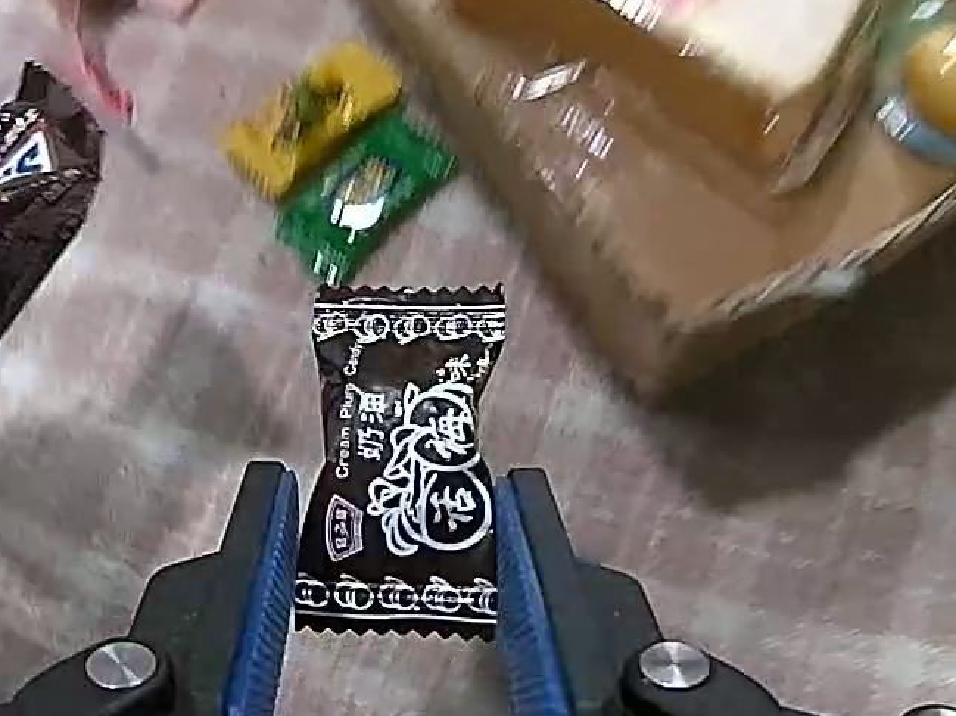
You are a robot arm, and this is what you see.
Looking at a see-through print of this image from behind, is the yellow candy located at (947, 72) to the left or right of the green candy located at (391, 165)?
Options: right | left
left
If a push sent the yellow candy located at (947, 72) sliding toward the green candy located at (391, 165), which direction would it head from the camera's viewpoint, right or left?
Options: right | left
left
